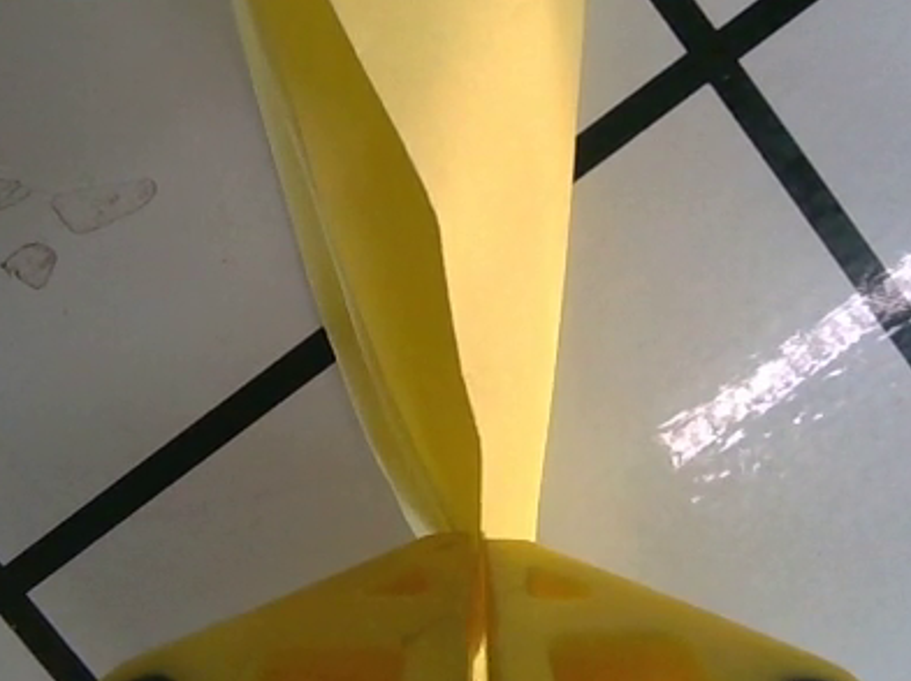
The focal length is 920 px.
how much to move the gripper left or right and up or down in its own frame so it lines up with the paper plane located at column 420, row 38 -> Left by 0.6 cm / up by 5.0 cm.
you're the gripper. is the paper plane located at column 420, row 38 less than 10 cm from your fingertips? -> Yes.
